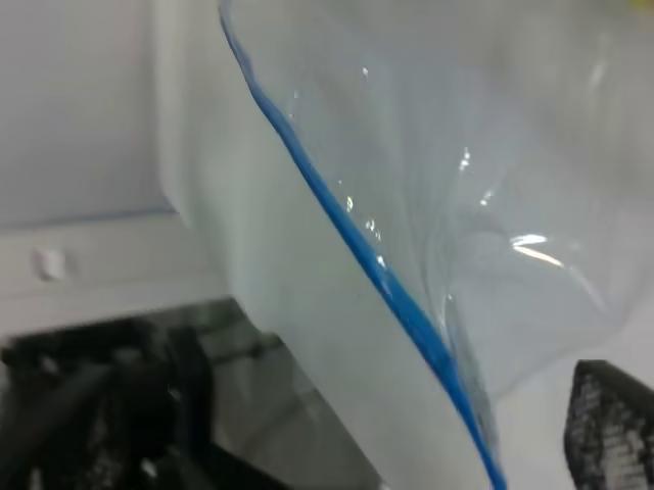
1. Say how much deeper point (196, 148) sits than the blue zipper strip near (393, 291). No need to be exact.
33 cm
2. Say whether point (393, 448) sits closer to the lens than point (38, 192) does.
yes
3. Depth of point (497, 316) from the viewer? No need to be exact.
26 cm
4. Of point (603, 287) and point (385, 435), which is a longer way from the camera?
point (385, 435)
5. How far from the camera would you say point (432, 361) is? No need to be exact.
31 cm
